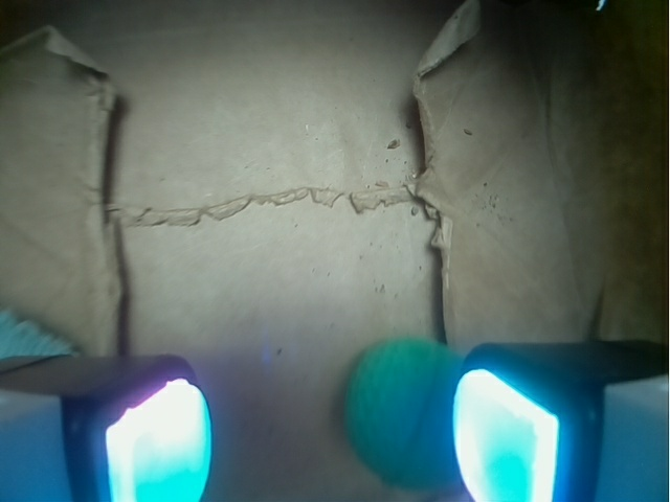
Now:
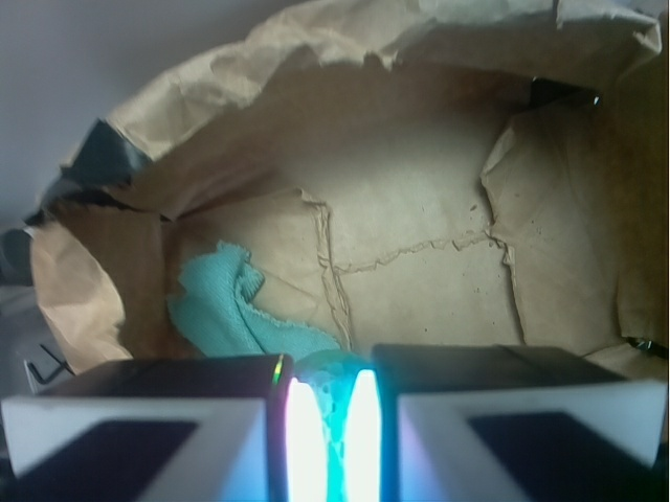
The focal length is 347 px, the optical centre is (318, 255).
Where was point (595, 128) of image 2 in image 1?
[594, 50]
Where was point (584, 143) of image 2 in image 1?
[576, 72]
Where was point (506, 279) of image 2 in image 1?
[431, 275]
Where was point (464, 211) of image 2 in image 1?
[377, 147]
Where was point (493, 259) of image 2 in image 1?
[415, 238]
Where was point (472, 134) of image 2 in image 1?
[407, 24]
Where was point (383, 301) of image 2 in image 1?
[204, 290]
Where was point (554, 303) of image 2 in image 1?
[502, 327]
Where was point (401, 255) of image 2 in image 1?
[253, 206]
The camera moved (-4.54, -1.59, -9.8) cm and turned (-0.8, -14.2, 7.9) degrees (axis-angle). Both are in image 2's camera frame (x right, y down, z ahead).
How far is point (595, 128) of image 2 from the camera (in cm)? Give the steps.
Match in image 1: (594, 50)
Lens distortion: too large to triangulate
Estimated depth ≈ 18.0 cm
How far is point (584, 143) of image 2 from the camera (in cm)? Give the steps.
Match in image 1: (576, 72)
Lens distortion: too large to triangulate
Estimated depth ≈ 18.4 cm
